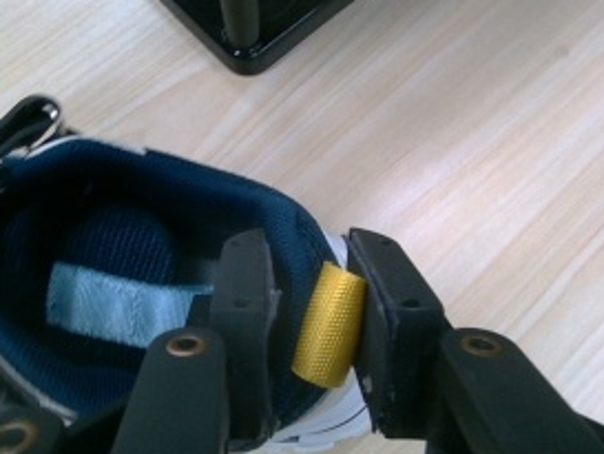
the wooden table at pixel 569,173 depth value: 0.22 m
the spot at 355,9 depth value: 0.24 m
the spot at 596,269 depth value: 0.20 m
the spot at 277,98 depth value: 0.22 m
